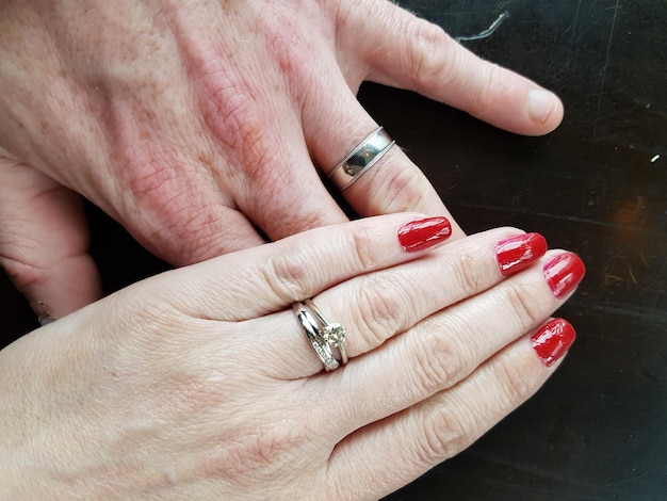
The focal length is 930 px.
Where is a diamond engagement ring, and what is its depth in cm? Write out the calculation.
Position in the image: (322, 334)
Edge pixels: (301, 302), (343, 365)
Span in the image = √((343 − 301)² + (365 − 302)²) = 76 px
Actual span ≈ 1.9 cm
Distance from the camera = focal length × actual span ÷ span in the image = 930 × 1.9 ÷ 76 = 23.2 cm
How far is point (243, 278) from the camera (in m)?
0.23
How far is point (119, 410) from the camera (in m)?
0.23
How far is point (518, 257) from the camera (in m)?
0.25
